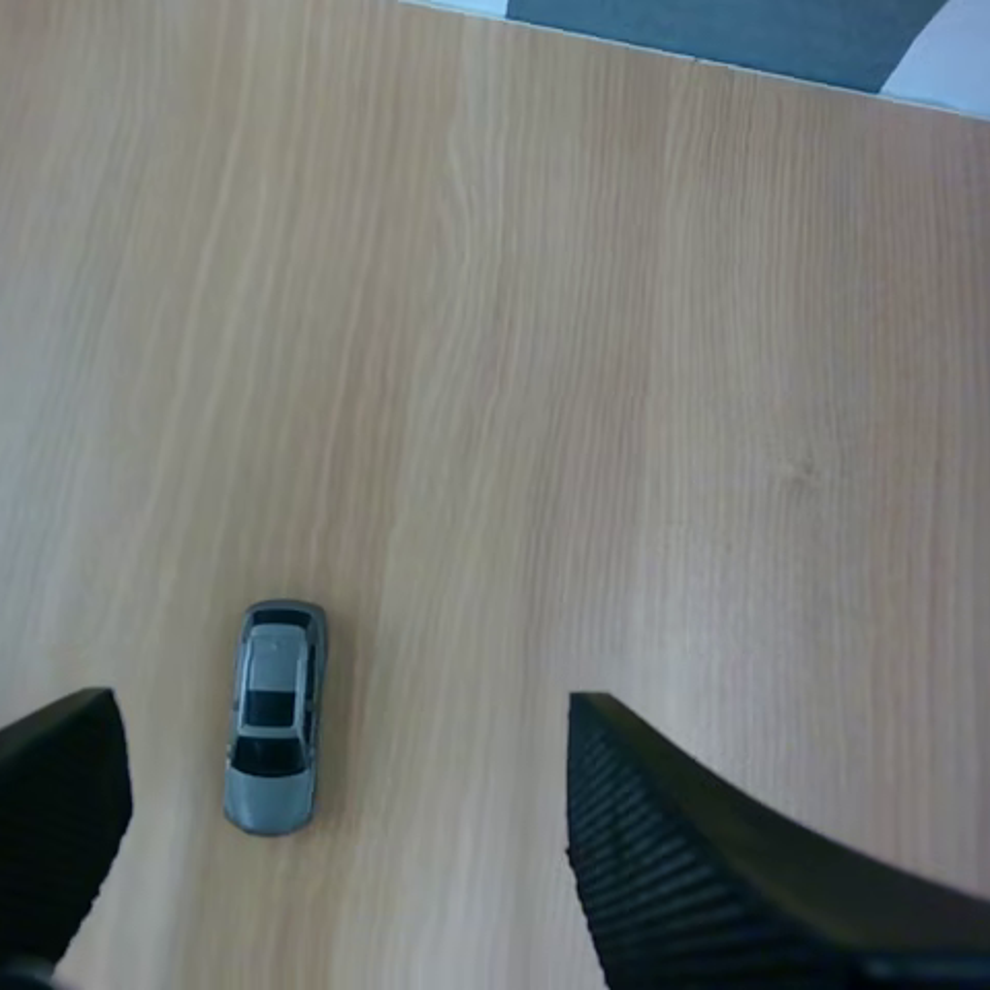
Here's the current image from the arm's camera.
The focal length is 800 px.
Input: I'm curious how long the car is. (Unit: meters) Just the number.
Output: 0.067
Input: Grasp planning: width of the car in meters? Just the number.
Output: 0.025
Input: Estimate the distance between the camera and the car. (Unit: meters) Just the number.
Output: 0.233
